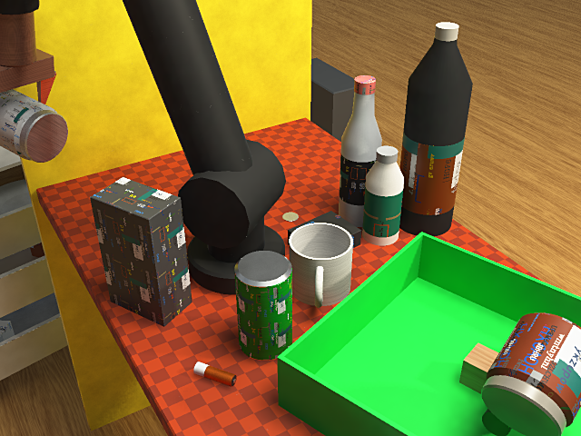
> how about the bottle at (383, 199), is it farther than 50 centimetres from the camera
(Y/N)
Y.
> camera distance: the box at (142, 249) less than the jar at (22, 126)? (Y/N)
Y.
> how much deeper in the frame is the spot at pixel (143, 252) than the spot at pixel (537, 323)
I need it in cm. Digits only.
15.4
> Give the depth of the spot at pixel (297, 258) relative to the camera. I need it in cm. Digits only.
87.2
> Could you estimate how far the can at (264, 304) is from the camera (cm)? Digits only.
76.2
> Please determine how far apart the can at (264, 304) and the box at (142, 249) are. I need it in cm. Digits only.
16.5
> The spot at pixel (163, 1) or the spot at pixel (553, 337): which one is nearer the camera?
spot at pixel (553, 337)
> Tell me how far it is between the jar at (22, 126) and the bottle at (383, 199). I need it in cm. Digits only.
51.8
